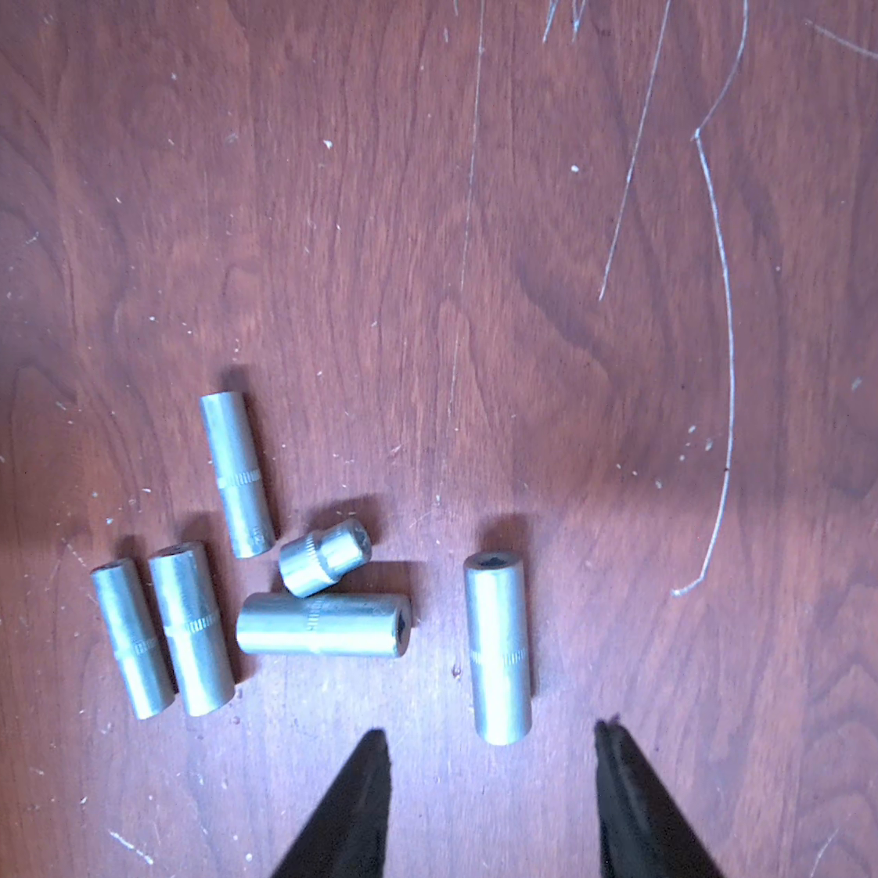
<question>How far ahead, along the approach direction, is the grey metal socket located at (115, 578) from the gripper fingers? (in m) Just the number.</question>
<answer>0.065</answer>
<question>Describe the move, relative to the hand, that would put the fingertips at the silver steel socket located at (235, 464). (in m) Just the number. Use signs: + is right and down and forward.</question>
<answer>(-0.077, -0.021, 0.070)</answer>
<question>Tell me how much farther the gripper must advance to line up with the long silver socket located at (178, 569). (in m) Just the number.</question>
<answer>0.061</answer>
<question>Work out how far left or right the grey metal socket located at (115, 578) is from the claw. (in m) Just the number. Count right as positive.</question>
<answer>-0.120</answer>
